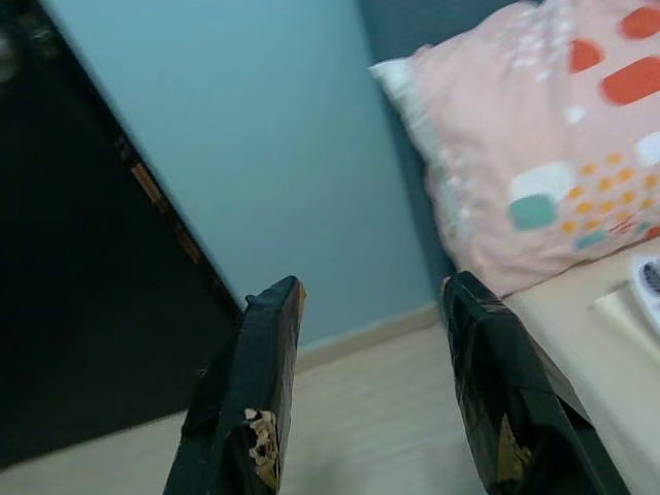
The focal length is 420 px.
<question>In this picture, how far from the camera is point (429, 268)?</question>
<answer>About 92.0 centimetres from the camera.</answer>
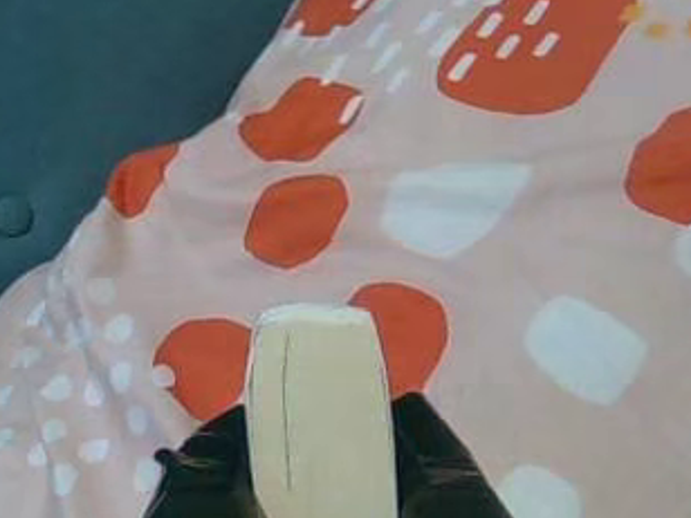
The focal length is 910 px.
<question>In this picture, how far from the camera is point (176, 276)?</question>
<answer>About 41.1 centimetres from the camera.</answer>
